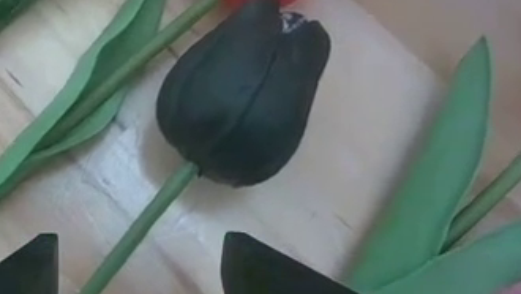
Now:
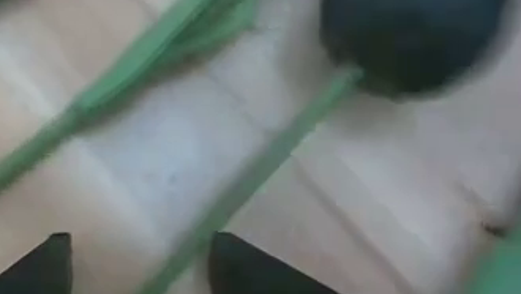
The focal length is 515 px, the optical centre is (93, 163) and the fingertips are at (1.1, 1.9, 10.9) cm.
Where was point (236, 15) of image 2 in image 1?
[94, 120]
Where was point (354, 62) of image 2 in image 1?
[190, 158]
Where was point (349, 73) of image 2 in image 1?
[192, 164]
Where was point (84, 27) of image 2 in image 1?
out of view
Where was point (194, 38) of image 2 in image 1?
[60, 143]
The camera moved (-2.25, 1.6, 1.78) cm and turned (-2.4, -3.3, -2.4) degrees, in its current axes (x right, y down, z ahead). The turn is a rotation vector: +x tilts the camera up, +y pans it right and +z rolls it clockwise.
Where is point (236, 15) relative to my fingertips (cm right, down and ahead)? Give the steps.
Same point in image 1: (94, 120)
Lens distortion: small
Without the rotation = (94, 120) rotated by (2.4, 3.3, 2.4) degrees = (126, 99)
Disparity in x = 126 - 236 = -110 px
Pixels from centre = 126 - 93 = 33 px
Depth = (focal length * move right - pixels from centre * move ahead) / disparity = (515 * (-2.25) - 33 * 1.78) / (-110) = (-1158.75 - 58.74) / (-110) = -1217.49 / (-110) = 11.1 cm
Right of the camera = (x - centre x) * depth / focal length = (236 - 93) * 11.1 / 515 = 3.1 cm
Down from the camera = (y - centre y) * depth / focal length = (15 - 163) * 11.1 / 515 = -3.2 cm
Offset = (right, down, depth) - fingertips = (3.1, -3.2, 11.1) - (1.1, 1.9, 10.9) = (2.0, -5.1, 0.2) cm
Between the fingers? no
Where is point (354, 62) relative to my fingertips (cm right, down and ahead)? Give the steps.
Same point in image 1: (190, 158)
Lens distortion: small
Without the rotation = (190, 158) rotated by (2.4, 3.3, 2.4) degrees = (222, 141)
Disparity in x = 222 - 354 = -132 px
Pixels from centre = 222 - 93 = 129 px
Depth = (focal length * move right - pixels from centre * move ahead) / disparity = (515 * (-2.25) - 129 * 1.78) / (-132) = (-1158.75 - 229.62) / (-132) = -1388.37 / (-132) = 10.5 cm
Right of the camera = (x - centre x) * depth / focal length = (354 - 93) * 10.5 / 515 = 5.3 cm
Down from the camera = (y - centre y) * depth / focal length = (62 - 163) * 10.5 / 515 = -2.1 cm
Offset = (right, down, depth) - fingertips = (5.3, -2.1, 10.5) - (1.1, 1.9, 10.9) = (4.2, -4.0, -0.4) cm
Between the fingers? no
